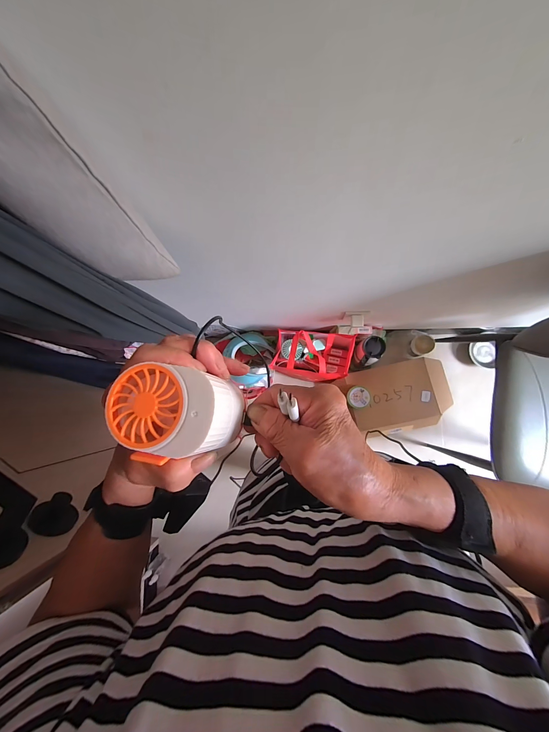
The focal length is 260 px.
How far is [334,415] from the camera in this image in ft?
0.533

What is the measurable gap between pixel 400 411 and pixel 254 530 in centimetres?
107.8

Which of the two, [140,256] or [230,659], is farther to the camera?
[140,256]

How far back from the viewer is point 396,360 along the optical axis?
1254 millimetres

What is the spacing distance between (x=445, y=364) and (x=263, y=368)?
0.868m

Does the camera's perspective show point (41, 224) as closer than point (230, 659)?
No

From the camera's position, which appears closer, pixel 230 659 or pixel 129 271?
pixel 230 659

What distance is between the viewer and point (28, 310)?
0.349 metres

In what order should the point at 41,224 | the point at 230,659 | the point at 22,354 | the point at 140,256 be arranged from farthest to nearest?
the point at 22,354, the point at 140,256, the point at 41,224, the point at 230,659

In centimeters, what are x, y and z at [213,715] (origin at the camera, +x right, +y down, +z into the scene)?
(-2.9, 17.0, 12.5)

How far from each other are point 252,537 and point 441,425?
1250mm

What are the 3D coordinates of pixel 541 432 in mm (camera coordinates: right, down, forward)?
(766, 191, 742)

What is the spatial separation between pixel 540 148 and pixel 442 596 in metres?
1.163

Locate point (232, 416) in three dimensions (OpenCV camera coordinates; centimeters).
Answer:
(-2.8, 3.3, 17.1)

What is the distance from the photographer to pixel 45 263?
32.8 centimetres

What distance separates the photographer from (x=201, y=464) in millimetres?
168

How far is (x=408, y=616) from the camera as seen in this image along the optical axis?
14.8cm

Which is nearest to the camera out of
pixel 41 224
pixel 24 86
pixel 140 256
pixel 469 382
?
pixel 24 86

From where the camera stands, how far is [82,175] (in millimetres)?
279

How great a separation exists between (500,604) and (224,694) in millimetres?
164

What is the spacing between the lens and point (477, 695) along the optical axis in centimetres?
11.6

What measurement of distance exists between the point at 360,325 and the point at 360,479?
0.832 metres

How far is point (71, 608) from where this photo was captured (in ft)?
0.717
